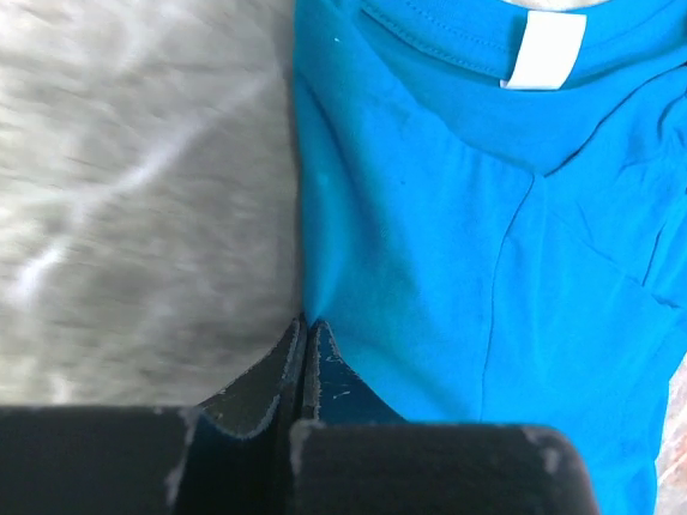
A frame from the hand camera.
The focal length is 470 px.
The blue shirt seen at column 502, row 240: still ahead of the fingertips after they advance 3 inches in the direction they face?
nope
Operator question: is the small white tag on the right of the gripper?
yep
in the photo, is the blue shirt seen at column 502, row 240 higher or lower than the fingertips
higher
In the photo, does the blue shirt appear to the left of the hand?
nope
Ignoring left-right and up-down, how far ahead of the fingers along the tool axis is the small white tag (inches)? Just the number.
3.1
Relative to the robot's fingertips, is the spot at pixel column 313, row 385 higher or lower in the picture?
lower
